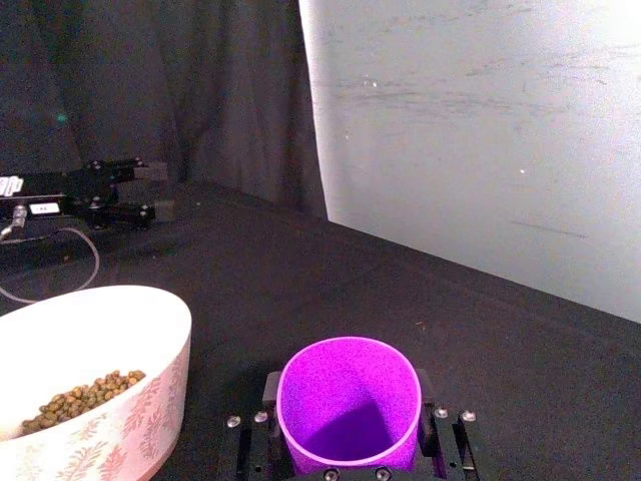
need distance the surface at (111, 183) to the cup @ (348, 396)
Answer in cm.
32.9 cm
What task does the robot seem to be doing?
It seems to be scooping or pouring small brown pieces between a cup and a bowl.
Does the surface at (324, 435) fall at a range of less than 7 cm from the camera? Reply YES or NO.
NO
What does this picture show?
A robot gripper holds a purple cup over a black surface, beside a white bowl with a pinkish leaf pattern that contains small brown pieces, with another black robot arm in the background.
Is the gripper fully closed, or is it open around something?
It is open around a purple cup held between its fingers.
